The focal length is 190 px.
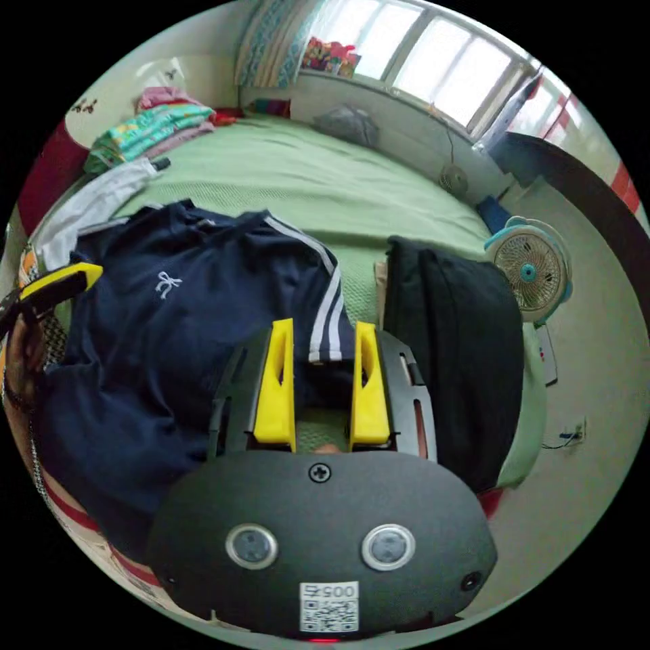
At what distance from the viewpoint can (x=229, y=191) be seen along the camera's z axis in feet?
1.001

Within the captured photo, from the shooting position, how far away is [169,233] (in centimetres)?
22.2

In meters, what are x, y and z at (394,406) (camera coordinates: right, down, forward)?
(0.027, 0.031, 0.069)

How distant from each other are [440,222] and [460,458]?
701mm

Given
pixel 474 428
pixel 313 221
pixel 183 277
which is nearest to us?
pixel 474 428

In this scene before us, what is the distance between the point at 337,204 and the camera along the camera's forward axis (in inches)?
14.74

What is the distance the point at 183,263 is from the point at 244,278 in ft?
0.344

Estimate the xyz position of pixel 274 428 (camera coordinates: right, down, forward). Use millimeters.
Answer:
(-19, 36, 62)

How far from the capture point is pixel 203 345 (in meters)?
0.185

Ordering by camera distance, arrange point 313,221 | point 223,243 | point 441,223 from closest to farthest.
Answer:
point 223,243
point 313,221
point 441,223

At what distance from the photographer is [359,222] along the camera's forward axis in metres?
0.364

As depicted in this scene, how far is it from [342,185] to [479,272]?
410mm

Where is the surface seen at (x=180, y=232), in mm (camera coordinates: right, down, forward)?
(-236, -156, 227)

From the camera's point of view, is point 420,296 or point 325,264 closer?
point 420,296

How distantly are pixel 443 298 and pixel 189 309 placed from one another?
30.3 cm

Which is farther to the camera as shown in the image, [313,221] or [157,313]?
[313,221]

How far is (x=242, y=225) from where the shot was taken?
25.3 centimetres

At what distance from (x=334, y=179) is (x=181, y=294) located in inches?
19.11

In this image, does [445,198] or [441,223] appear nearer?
[441,223]

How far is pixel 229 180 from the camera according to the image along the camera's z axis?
0.317 meters

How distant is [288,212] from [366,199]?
22.8cm

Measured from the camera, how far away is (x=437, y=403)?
0.461 ft

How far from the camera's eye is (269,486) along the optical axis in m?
0.041
